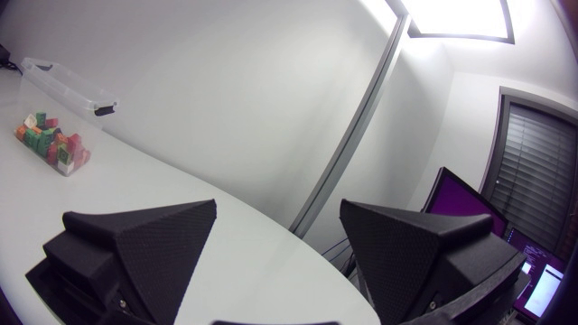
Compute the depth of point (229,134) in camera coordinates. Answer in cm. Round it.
About 79 cm.
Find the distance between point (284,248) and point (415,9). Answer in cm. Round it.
About 114 cm.
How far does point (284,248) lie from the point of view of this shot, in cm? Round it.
About 58 cm.
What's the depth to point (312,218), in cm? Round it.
About 74 cm.
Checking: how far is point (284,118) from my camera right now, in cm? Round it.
About 87 cm.
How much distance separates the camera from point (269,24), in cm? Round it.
About 73 cm.
